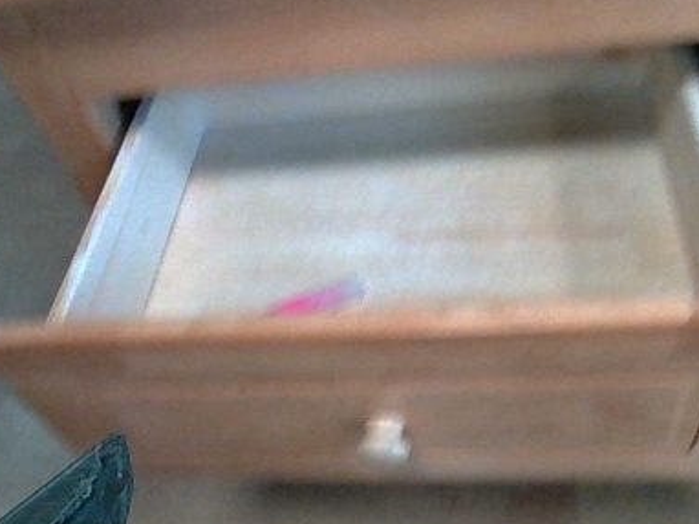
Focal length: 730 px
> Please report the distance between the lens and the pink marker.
about 451 mm
